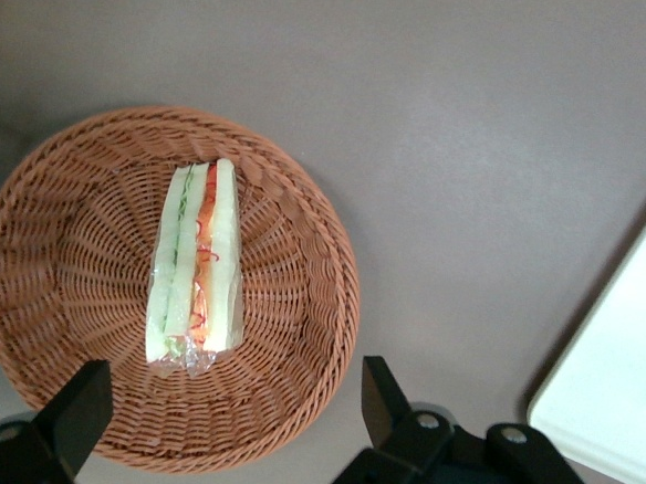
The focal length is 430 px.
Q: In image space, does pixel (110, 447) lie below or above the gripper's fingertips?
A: Below
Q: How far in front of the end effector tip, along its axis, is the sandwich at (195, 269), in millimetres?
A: Approximately 109 millimetres
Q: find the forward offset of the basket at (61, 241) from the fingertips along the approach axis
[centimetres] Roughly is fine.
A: Approximately 20 centimetres
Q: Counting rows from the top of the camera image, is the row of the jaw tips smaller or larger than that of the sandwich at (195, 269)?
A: Larger
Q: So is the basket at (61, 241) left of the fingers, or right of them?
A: Left
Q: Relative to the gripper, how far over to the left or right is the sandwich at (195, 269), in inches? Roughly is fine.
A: Left: 2 inches
